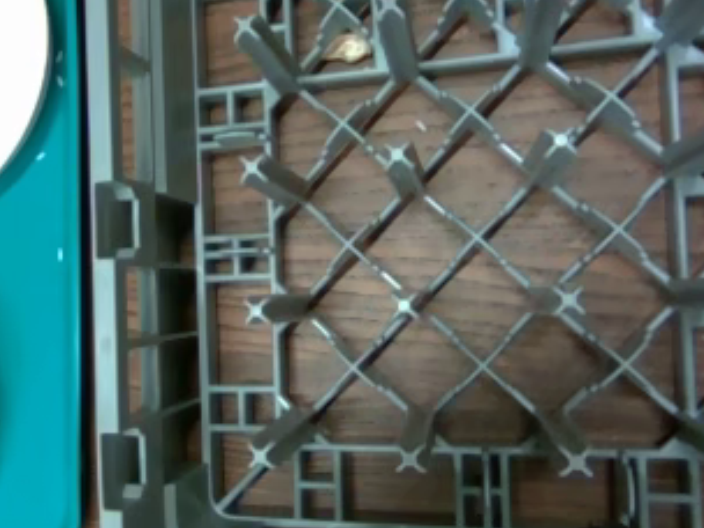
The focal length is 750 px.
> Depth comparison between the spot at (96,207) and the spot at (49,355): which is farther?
The spot at (49,355)
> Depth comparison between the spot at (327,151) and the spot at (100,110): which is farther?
The spot at (327,151)
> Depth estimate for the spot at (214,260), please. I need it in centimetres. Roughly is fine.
36 centimetres
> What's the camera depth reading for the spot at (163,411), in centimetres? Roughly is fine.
31 centimetres
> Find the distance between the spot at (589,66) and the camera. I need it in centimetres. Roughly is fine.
35 centimetres
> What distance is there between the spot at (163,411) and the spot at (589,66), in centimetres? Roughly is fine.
23 centimetres
